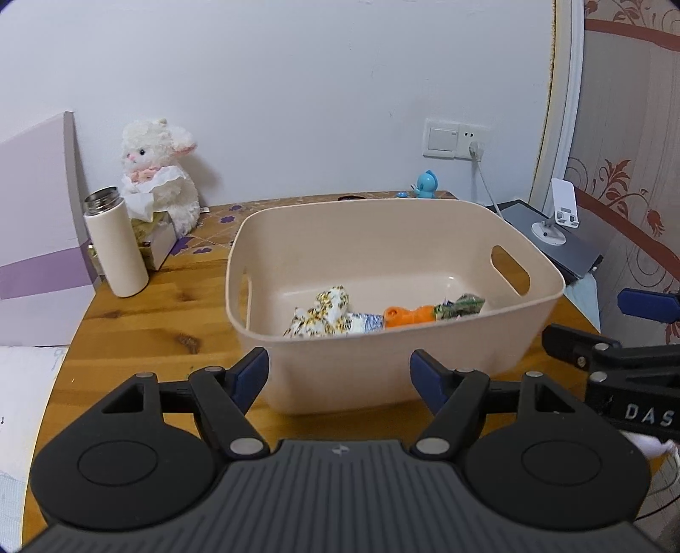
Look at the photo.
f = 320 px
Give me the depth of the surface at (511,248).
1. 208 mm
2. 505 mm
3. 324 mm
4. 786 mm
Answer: 3. 324 mm
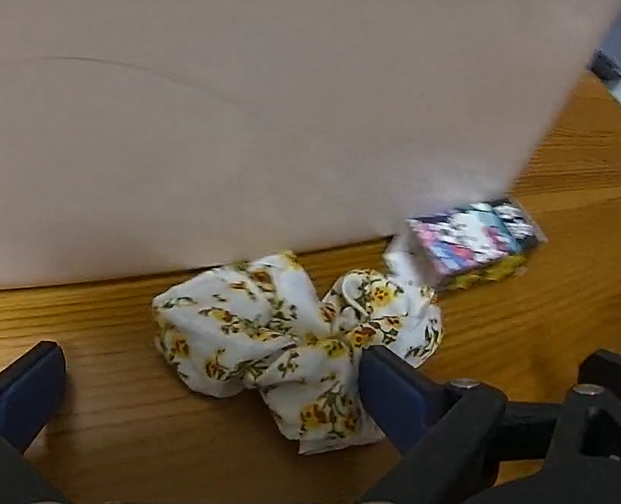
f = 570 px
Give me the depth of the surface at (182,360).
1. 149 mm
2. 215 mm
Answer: 1. 149 mm
